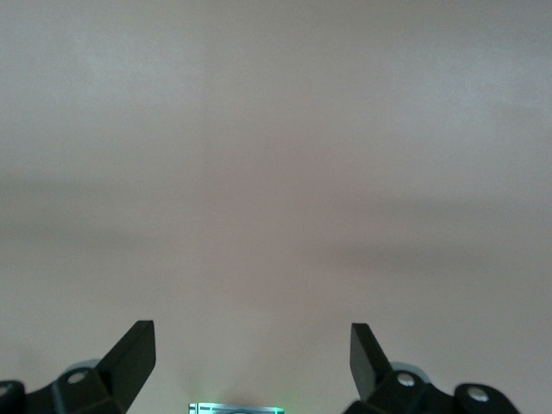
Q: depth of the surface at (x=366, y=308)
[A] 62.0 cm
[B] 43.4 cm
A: A
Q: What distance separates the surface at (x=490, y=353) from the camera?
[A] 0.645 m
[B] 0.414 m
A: A
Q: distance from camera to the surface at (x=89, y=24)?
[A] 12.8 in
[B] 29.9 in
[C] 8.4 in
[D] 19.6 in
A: D
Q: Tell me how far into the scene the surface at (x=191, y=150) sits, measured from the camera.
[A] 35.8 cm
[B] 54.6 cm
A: B
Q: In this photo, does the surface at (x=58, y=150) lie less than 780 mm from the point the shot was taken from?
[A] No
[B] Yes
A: B
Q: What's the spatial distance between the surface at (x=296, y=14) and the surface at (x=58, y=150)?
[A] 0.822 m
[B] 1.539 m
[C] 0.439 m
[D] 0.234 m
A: C
